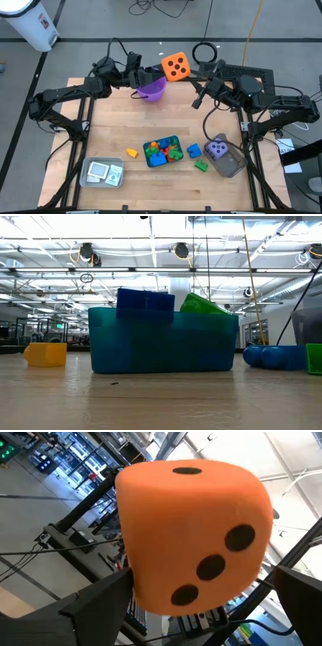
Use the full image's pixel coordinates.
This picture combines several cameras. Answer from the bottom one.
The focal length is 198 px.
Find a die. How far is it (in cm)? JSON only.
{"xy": [194, 531], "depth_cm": 8.8}
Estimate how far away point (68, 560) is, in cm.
86.5
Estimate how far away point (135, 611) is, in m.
0.983
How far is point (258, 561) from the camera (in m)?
0.106
